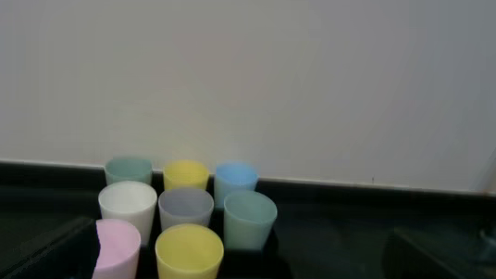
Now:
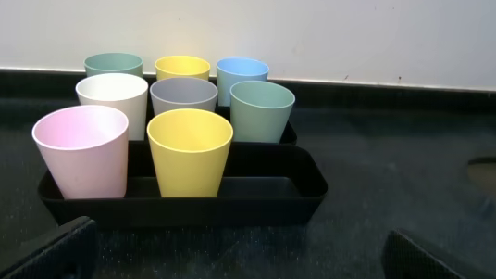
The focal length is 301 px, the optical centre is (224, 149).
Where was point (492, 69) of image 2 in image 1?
[452, 174]
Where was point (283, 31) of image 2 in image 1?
[271, 143]
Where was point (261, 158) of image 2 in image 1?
[247, 264]
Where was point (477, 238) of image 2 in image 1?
out of view
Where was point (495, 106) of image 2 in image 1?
[459, 204]
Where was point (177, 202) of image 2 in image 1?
out of view
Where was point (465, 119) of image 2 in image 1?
[432, 215]
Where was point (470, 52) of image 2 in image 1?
[431, 160]
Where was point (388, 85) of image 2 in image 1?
[362, 185]
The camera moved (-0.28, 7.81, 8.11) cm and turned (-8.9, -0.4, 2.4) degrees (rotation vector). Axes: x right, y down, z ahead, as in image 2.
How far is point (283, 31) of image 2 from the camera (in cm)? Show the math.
Same point in image 1: (271, 143)
Lens distortion: small
Corrected for the turn = (271, 143) rotated by (8.9, 0.4, -2.4) degrees = (273, 94)
Shift in y = 94 - 31 = 63 px
Pixels from centre = 94 - 149 = -55 px
Depth = (focal length * move down - pixels from centre * move ahead) / shift = (301 * 7.81 - (-55) * 8.11) / 63 = (2350.81 - (-446.05)) / 63 = 2796.86 / 63 = 44.4 cm
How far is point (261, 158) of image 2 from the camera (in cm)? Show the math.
Same point in image 1: (247, 264)
Lens distortion: small
Corrected for the turn = (247, 264) rotated by (8.9, 0.4, -2.4) degrees = (252, 212)
Shift in y = 212 - 158 = 54 px
Pixels from centre = 212 - 149 = 63 px
Depth = (focal length * move down - pixels from centre * move ahead) / shift = (301 * 7.81 - 63 * 8.11) / 54 = (2350.81 - 510.93) / 54 = 1839.88 / 54 = 34.1 cm
